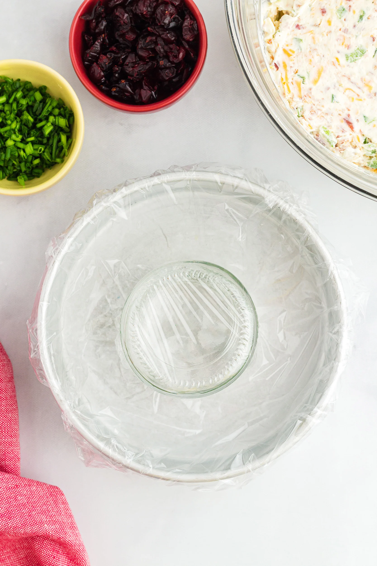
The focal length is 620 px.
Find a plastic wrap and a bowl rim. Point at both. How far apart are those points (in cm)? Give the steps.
Plastic wrap: at (226, 243), depth ≈ 47.9 cm
Bowl rim: at (72, 412), depth ≈ 44.7 cm
Offset across the image ≈ 16.9 cm
Depth offset = 47.9 − 44.7 = 3.2 cm
Straight-line distance = √(offset across the image² + depth offset²) = √(16.9² + 3.2²) = 17.2 cm
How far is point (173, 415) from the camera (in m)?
0.474
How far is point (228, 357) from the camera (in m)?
0.471
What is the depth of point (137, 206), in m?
0.471
